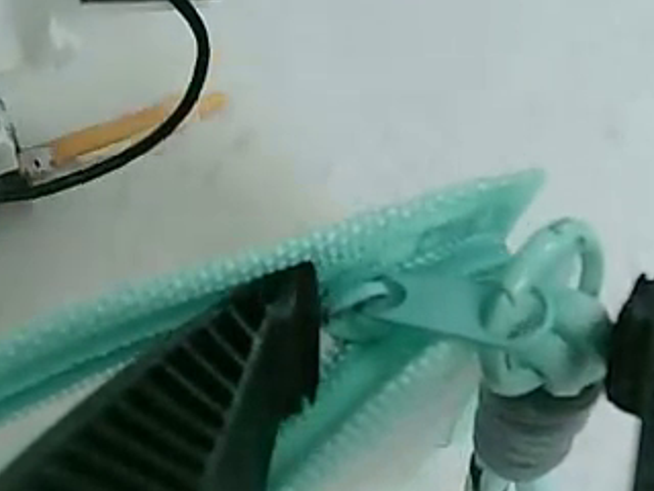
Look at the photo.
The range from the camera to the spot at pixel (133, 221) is 366 mm.
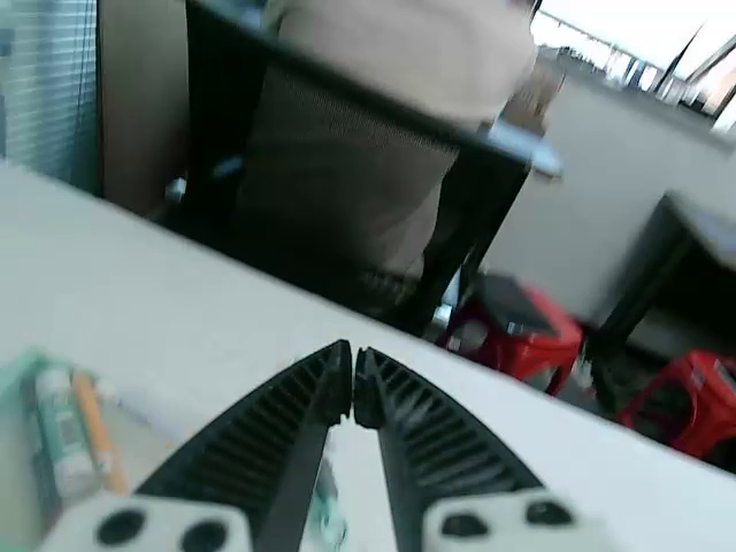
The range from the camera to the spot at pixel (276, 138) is 699 mm.
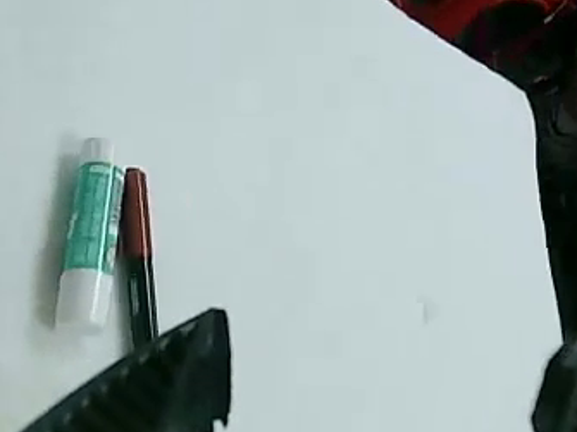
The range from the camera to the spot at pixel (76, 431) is 101 mm.
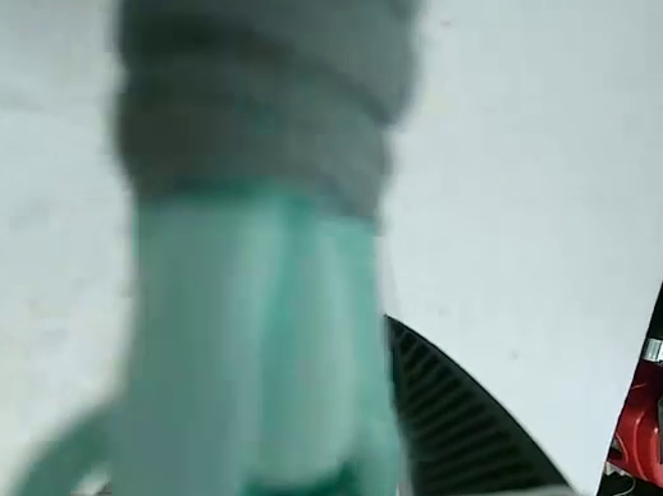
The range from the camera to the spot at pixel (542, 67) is 254 mm.
